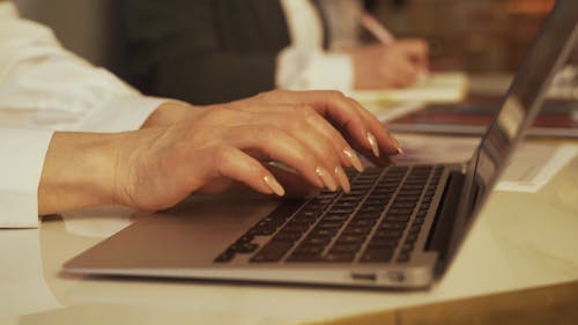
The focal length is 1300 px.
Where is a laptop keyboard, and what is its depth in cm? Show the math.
Pixel: (347, 221)
Edges: (215, 260), (432, 196)
Size in pixels = sqrt((432 - 215)**2 + (260 - 196)**2) = 226 px
Physical size ~ 14.8 cm
Depth = focal length * physical size / size in pixels = 1300 * 14.8 / 226 = 85.1 cm
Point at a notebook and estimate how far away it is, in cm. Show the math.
Pixel: (421, 90)
Edges: (353, 97), (467, 85)
Size in pixels = sqrt((467 - 353)**2 + (97 - 85)**2) = 115 px
Physical size ~ 13.9 cm
Depth = focal length * physical size / size in pixels = 1300 * 13.9 / 115 = 157.1 cm
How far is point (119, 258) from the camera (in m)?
0.815
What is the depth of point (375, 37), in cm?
219.1
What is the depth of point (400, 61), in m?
1.632
